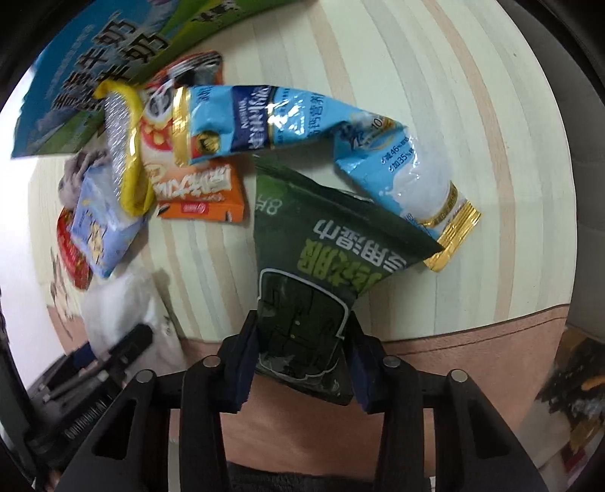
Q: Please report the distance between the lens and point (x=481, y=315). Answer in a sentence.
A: By my estimate, point (x=481, y=315) is 10.0 cm from the camera.
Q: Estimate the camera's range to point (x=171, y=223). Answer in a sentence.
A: In this image, the depth of point (x=171, y=223) is roughly 14.1 cm.
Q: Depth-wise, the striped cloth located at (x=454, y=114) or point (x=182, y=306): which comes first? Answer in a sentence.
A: Checking the striped cloth located at (x=454, y=114) against point (x=182, y=306), the one with less depth is the striped cloth located at (x=454, y=114).
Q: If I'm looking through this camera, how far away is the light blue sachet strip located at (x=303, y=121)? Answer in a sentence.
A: The camera's distance to the light blue sachet strip located at (x=303, y=121) comes out to 8.5 cm.
